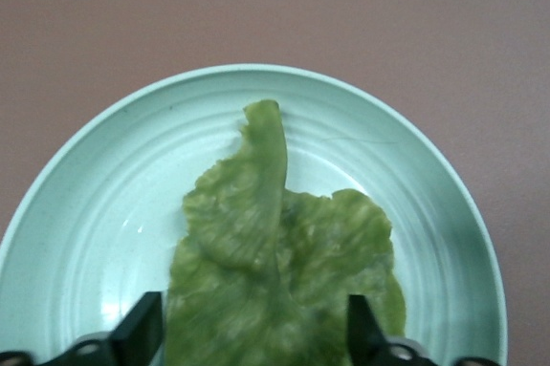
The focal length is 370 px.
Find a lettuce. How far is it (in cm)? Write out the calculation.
Pixel: (270, 259)
Opposite edges: (175, 251), (392, 251)
Size in pixels = 392 − 175 = 217 px
True size ≈ 9.5 cm
Depth = focal length × true size ÷ size in pixels = 370 × 9.5 ÷ 217 = 16.2 cm
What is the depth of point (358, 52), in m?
0.216
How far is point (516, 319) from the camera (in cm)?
17.9
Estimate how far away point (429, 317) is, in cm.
16.2
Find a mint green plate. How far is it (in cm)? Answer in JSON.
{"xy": [96, 229], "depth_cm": 15.6}
